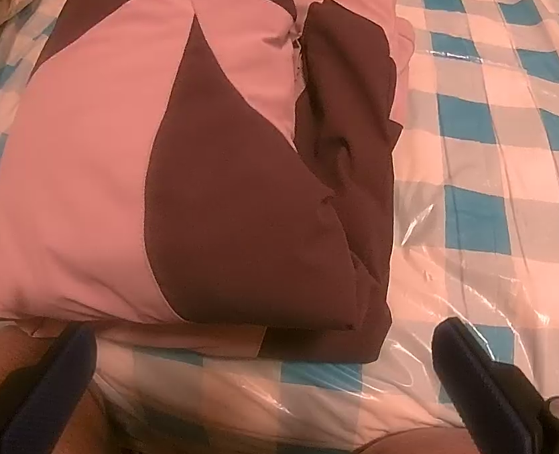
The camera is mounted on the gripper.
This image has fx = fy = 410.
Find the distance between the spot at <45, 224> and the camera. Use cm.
about 19.5cm
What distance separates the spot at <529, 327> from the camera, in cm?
about 26.0cm
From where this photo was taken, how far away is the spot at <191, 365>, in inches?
about 11.3in
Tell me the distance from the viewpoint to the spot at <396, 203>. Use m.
about 0.319m
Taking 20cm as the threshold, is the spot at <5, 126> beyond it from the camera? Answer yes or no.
yes
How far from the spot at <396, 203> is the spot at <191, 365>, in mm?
about 198mm
